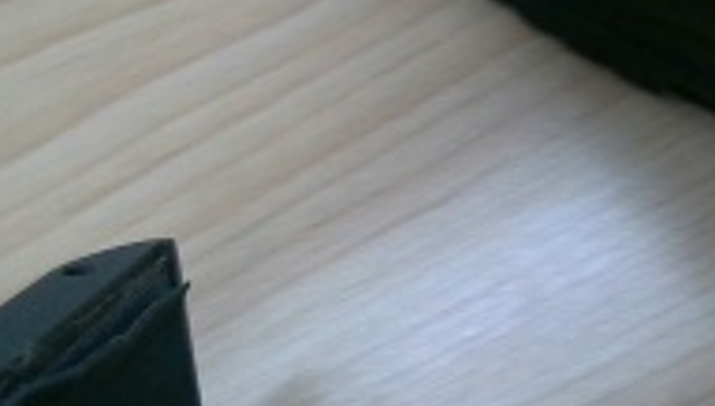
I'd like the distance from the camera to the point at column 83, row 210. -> About 5.4 inches.
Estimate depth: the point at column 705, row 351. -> About 4.2 inches.
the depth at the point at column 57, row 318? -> About 3.0 inches.
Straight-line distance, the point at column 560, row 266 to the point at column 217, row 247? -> About 2.0 inches.
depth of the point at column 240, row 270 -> About 5.0 inches.
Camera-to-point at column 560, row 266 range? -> About 4.6 inches.
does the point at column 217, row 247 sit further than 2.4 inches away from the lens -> Yes.
